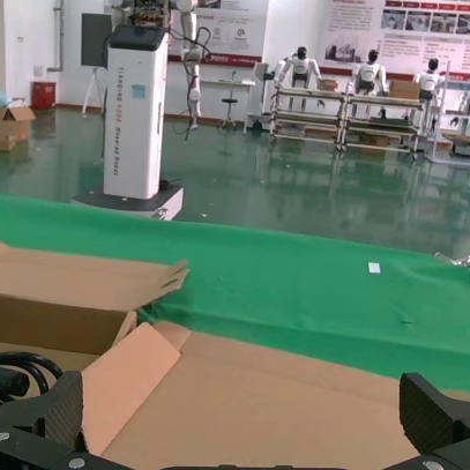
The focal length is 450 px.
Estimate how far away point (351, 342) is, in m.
0.50
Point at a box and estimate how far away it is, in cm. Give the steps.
Pixel: (403, 89)
Edge pixels: (391, 88), (420, 91)
Size in pixels = √((420 − 391)² + (91 − 88)²) = 29 px
Physical size ≈ 35.1 cm
Depth = focal length × physical size ÷ size in pixels = 450 × 35.1 ÷ 29 = 544.7 cm
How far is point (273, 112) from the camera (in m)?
6.21
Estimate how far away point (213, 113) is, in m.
6.74
